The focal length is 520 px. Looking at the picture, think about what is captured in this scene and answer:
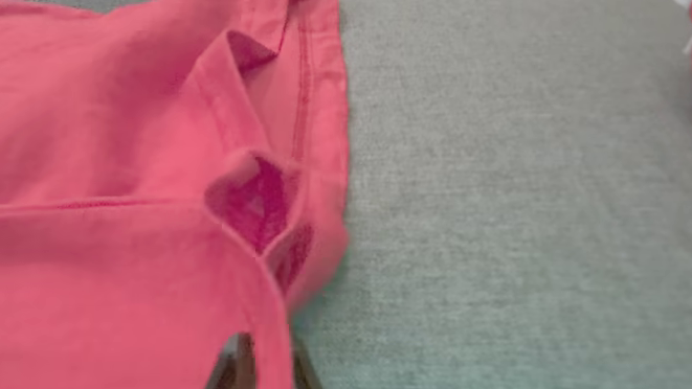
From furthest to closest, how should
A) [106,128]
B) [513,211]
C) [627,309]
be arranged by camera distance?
[106,128] → [513,211] → [627,309]

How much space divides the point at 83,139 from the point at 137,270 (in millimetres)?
57

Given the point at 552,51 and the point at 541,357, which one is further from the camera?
the point at 552,51

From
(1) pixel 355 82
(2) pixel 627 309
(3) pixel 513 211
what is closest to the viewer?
(2) pixel 627 309

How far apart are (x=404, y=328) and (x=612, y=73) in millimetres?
119

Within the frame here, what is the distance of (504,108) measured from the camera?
0.549 ft

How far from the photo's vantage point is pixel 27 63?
19.4 cm

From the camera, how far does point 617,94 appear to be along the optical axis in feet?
0.566

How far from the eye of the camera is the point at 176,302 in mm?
106

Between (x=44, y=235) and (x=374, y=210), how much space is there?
0.269ft

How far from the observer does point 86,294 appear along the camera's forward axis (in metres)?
0.108

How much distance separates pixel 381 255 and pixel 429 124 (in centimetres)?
5.3

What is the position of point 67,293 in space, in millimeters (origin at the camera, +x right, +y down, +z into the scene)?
(-63, 21, 108)

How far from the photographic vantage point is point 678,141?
15.6cm

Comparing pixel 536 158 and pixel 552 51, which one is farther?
pixel 552 51

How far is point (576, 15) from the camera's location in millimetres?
218

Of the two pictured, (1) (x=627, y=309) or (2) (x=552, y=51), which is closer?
(1) (x=627, y=309)

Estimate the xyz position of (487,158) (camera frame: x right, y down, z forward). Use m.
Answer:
(0.037, -0.009, 0.149)

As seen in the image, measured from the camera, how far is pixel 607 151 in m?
0.152

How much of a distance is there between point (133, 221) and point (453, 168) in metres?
0.083

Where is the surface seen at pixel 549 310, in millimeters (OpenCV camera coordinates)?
(42, 24, 113)

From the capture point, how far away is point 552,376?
10.1cm

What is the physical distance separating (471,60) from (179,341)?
13.8 cm
